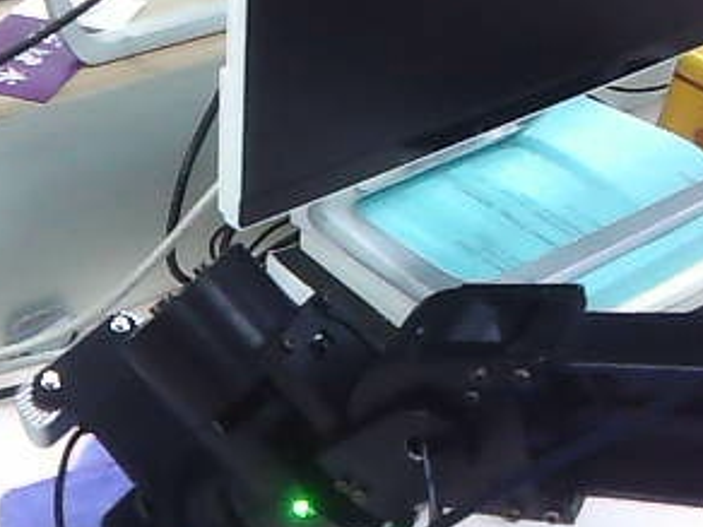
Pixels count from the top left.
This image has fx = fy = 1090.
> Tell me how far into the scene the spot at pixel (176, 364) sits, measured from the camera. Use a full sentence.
The camera is separated from the spot at pixel (176, 364) by 37.4 cm.
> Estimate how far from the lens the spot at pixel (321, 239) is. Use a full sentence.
The range from the camera to the spot at pixel (321, 239) is 67.8 cm.
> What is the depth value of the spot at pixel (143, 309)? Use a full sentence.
The range from the camera to the spot at pixel (143, 309) is 71.9 cm.
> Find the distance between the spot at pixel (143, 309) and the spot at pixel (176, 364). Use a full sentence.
The Euclidean distance from the spot at pixel (143, 309) to the spot at pixel (176, 364) measures 35.4 cm.
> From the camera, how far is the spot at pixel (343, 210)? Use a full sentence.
The spot at pixel (343, 210) sits 66.2 cm from the camera.
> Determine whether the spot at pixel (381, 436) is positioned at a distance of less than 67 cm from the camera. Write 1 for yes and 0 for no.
1
